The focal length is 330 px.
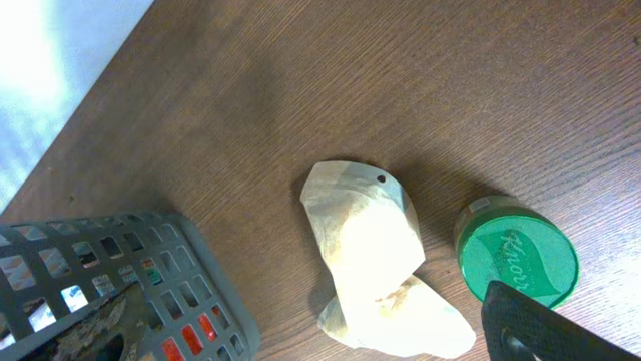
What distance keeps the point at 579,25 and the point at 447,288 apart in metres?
0.239

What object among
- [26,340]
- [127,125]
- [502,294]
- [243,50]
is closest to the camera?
[502,294]

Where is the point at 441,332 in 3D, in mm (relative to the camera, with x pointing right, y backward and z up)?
(99, -260, -123)

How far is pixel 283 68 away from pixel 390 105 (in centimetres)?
11.7

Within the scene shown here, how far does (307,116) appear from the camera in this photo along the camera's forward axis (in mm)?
331

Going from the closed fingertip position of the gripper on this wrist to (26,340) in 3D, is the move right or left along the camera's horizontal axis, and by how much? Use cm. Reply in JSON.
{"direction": "left", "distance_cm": 17.1}

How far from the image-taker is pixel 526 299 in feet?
0.255

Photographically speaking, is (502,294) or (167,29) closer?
(502,294)

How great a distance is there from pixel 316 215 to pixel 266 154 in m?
0.105

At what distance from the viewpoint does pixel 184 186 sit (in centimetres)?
39.5

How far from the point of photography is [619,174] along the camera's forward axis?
24.8 cm

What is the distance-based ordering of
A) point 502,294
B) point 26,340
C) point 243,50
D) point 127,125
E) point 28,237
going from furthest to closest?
point 127,125 → point 243,50 → point 28,237 → point 26,340 → point 502,294

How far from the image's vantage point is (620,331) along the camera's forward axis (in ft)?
0.843

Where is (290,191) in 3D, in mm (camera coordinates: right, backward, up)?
(-28, -346, -12)

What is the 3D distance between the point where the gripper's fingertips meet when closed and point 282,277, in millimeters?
277

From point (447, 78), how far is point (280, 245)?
0.766 ft

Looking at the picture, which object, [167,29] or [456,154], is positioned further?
[167,29]

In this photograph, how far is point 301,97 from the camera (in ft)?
1.088

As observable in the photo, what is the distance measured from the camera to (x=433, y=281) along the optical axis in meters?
0.304

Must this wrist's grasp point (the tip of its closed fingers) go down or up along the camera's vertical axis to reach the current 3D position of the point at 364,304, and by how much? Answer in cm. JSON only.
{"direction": "down", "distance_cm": 6.5}

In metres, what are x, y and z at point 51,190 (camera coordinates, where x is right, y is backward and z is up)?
(-0.400, -0.484, -0.016)

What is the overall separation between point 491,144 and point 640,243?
130 mm

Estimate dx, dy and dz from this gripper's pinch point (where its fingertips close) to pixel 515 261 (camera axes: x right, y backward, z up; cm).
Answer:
(12.6, -11.1, -1.7)

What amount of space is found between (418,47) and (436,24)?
2.3 cm

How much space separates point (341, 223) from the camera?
0.862 feet

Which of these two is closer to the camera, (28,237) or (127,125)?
(28,237)

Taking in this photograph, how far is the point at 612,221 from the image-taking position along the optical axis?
0.826ft
